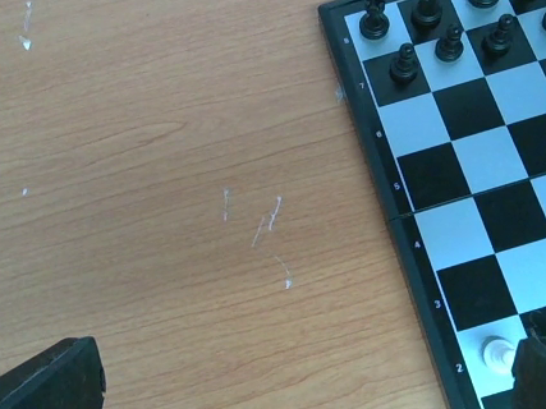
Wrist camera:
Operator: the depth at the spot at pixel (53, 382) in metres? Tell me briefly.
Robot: Depth: 0.081m.
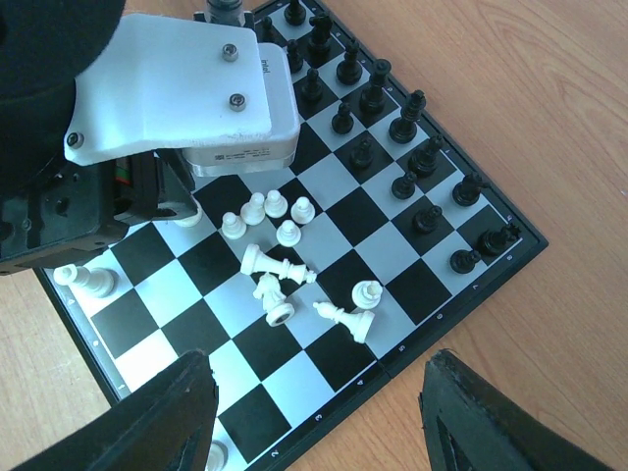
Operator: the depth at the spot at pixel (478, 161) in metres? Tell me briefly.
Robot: Depth: 0.291m.
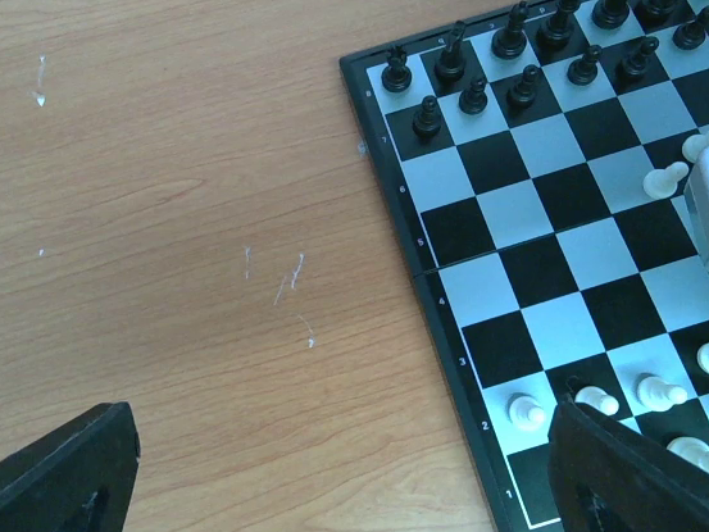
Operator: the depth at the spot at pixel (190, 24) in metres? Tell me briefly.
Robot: Depth: 0.331m.
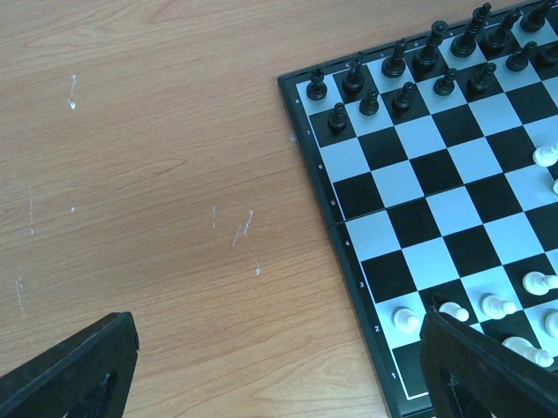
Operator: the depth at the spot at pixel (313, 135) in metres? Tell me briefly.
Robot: Depth: 0.286m.
